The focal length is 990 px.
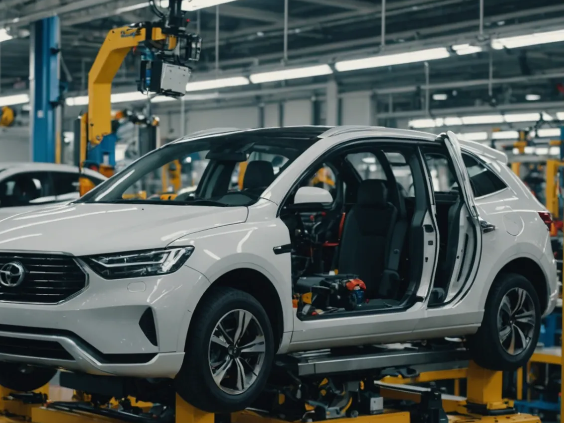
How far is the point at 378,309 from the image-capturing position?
16.1 ft

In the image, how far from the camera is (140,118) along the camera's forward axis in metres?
13.2

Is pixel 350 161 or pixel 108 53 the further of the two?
pixel 108 53

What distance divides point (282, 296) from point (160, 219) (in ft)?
2.14

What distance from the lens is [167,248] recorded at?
4.07m

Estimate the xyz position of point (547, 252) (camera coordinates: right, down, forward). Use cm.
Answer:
(152, 23, 579)

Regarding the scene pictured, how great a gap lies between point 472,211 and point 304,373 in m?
1.38

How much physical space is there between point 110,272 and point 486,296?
2.26 meters

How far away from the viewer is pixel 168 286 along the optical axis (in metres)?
4.00

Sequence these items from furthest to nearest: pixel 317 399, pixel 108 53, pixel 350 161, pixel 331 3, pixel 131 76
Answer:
pixel 131 76, pixel 331 3, pixel 108 53, pixel 350 161, pixel 317 399

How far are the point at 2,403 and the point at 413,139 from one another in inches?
102

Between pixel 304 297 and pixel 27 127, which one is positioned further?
pixel 27 127

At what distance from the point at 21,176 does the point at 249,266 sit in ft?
22.3

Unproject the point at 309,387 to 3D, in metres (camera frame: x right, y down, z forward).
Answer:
(0.14, 0.86, 4.88)

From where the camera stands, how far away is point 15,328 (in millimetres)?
4204

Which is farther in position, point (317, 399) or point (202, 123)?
point (202, 123)

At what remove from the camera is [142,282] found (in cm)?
399

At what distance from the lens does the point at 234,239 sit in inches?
168

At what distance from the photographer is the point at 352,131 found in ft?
16.5

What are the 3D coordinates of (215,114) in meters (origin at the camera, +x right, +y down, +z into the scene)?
(-1.94, -2.84, 29.05)

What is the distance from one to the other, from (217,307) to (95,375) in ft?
2.48

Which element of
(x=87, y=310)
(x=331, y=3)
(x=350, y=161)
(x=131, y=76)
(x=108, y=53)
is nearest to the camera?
(x=87, y=310)

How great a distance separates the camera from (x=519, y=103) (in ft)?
80.5
